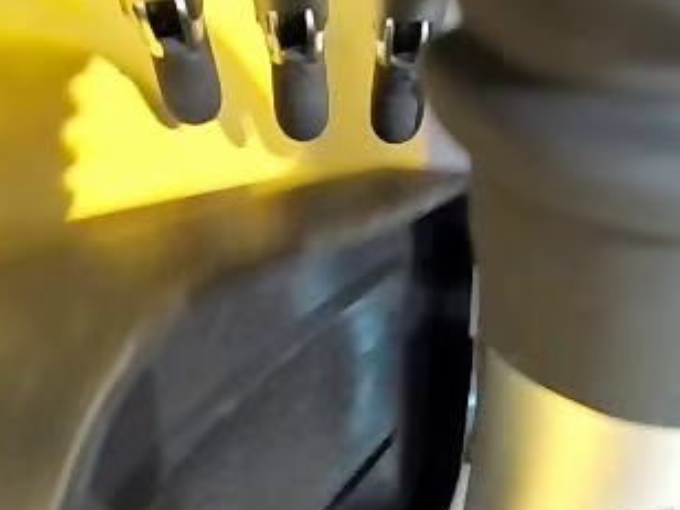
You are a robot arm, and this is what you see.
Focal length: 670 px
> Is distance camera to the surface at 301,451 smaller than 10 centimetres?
No
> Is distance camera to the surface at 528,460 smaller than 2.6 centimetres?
No
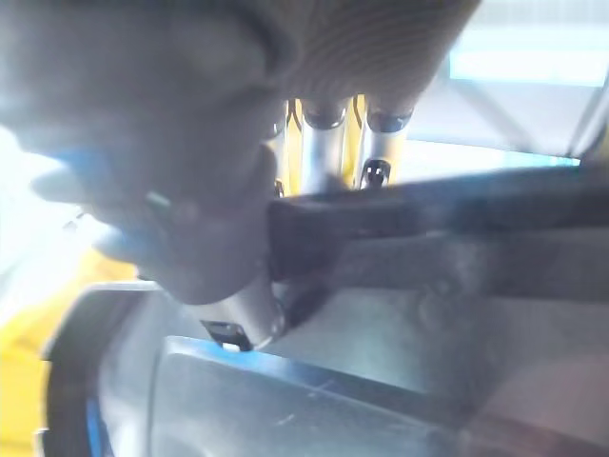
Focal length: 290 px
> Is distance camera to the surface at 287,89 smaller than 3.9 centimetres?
No
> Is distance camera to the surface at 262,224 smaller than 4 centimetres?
No
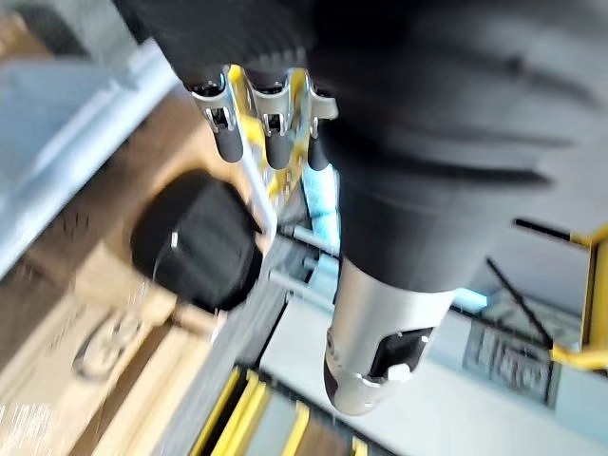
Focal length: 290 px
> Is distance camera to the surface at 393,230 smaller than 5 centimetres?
No
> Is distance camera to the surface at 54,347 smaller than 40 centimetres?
Yes
